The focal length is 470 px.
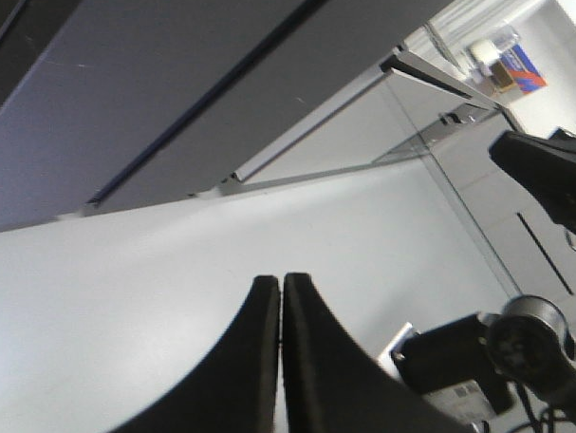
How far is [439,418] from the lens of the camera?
62 millimetres

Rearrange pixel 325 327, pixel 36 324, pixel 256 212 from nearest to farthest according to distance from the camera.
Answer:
pixel 325 327, pixel 36 324, pixel 256 212

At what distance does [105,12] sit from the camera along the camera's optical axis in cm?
56.7

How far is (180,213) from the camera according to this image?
4.977 ft

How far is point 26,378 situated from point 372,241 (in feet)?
5.839

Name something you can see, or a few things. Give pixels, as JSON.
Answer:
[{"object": "glass panel", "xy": [405, 121]}]

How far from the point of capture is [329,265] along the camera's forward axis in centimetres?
202.6

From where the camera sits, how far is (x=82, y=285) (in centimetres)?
114.4

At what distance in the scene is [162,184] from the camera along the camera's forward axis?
4.261 feet

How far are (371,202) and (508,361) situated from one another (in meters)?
2.217

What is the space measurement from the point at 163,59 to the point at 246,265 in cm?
99.5

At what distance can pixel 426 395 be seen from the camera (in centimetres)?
48.2

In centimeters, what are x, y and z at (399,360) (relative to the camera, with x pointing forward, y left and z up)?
(50.3, -11.7, -15.2)

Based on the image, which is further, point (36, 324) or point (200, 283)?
point (200, 283)

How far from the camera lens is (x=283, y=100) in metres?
1.168

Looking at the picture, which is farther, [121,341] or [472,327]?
[121,341]

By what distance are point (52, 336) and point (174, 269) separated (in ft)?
1.342

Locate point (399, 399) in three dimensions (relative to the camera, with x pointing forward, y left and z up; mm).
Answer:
(67, -16, -26)
